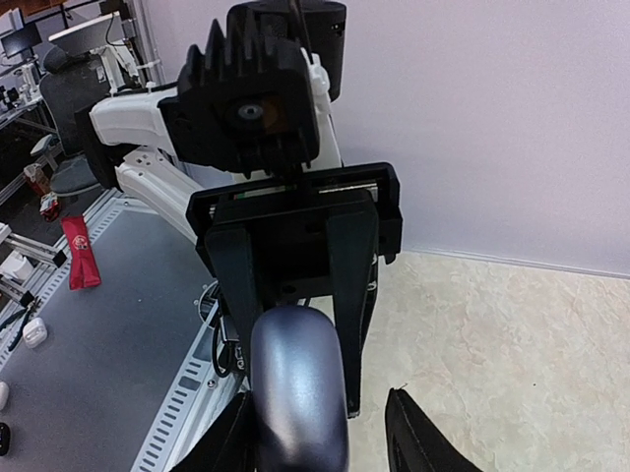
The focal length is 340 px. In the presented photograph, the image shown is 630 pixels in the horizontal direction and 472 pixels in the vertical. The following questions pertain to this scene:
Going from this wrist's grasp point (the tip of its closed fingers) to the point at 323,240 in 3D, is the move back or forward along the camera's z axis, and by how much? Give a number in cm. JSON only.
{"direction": "forward", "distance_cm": 5.7}

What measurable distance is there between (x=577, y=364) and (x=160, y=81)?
76.8cm

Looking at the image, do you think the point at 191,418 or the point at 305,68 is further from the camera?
the point at 191,418

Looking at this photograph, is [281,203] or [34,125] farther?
[34,125]

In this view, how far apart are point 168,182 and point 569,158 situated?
545 millimetres

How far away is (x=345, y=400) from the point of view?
8.5 cm

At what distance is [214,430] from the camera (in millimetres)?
69

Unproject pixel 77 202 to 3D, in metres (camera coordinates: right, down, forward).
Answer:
(-1.572, -0.214, 1.818)

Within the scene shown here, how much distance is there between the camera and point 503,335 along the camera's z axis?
39.5 centimetres

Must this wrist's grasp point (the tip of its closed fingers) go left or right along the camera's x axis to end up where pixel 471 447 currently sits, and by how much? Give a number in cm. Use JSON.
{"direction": "right", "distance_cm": 17.1}

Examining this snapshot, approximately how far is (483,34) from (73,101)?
216.4cm

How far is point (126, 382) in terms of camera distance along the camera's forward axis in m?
0.373

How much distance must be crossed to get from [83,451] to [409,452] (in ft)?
1.480

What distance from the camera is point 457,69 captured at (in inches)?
14.20

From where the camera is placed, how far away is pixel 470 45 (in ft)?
1.100

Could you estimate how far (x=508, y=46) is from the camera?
0.319m

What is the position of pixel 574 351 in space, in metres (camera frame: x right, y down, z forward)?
(0.362, 0.164, 0.355)

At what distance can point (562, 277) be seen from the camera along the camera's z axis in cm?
45.0

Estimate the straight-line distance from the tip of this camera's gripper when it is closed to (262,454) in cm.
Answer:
2.4

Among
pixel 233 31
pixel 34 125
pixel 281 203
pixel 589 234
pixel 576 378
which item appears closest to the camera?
pixel 233 31

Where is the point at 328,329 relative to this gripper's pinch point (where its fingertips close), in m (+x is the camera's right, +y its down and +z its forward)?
(0.002, -0.025, 0.001)

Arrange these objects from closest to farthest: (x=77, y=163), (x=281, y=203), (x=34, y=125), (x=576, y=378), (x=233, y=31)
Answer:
(x=233, y=31), (x=281, y=203), (x=576, y=378), (x=77, y=163), (x=34, y=125)

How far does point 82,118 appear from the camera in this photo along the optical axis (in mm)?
327

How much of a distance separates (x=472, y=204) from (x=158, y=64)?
21.61 inches

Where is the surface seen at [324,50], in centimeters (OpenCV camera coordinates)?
(0.4, -10.3, 16.8)

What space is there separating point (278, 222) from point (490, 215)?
0.451 metres
